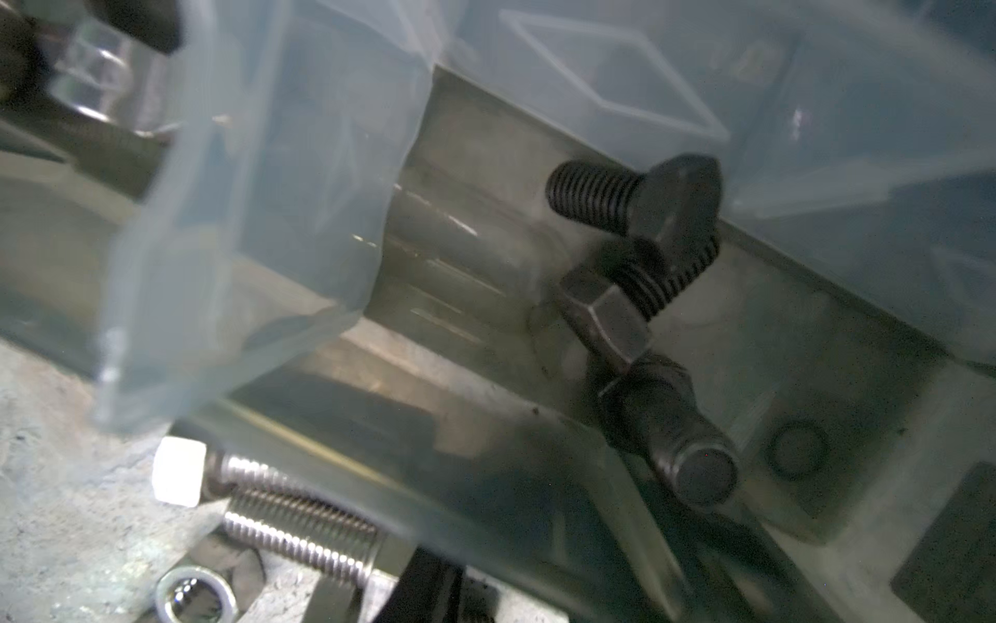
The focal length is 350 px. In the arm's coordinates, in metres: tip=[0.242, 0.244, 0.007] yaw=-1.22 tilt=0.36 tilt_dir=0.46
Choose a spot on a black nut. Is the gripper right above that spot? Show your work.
Black nut: pixel (603, 316)
Where the gripper would land: (506, 503)
Error right in the image ≈ 0.019 m
Error up in the image ≈ 0.052 m
Image right, in the arm's axes = (cos(yaw), sin(yaw)) = (cos(-1.22), sin(-1.22)) = (0.344, -0.939)
Image up, in the arm's axes = (-sin(yaw), cos(yaw)) = (0.939, 0.344)
Move = error right * image right + error up * image up = 0.019 * (0.344, -0.939) + 0.052 * (0.939, 0.344) = (0.055, 0.000) m
Target = tip + move = (0.242, 0.244) + (0.055, 0.000) = (0.297, 0.244) m
Distance to move = sqrt(0.055^2 + 0.000^2) = 0.055 m
Lined up (within 0.02 m)? 0.055 >= 0.02, so no
